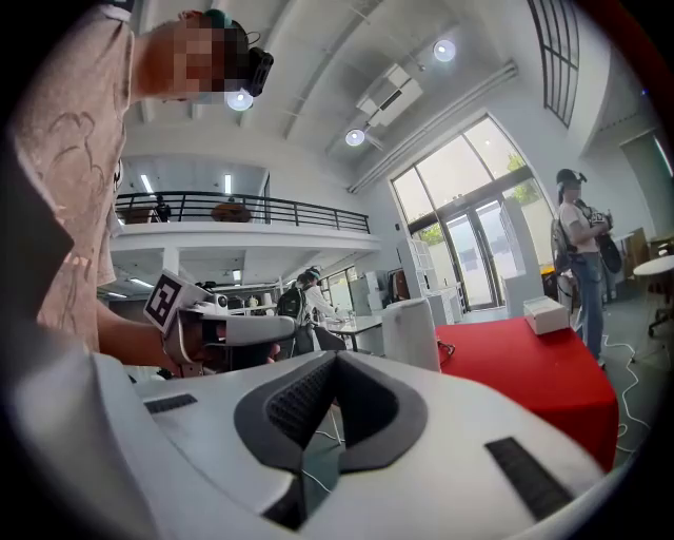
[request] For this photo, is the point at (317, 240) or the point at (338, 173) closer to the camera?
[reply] The point at (317, 240).
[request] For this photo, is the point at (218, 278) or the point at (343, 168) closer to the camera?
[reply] The point at (218, 278).
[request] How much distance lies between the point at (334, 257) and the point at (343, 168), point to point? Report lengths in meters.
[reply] 2.84 metres.
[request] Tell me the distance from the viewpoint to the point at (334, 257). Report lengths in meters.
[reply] 4.52 metres.
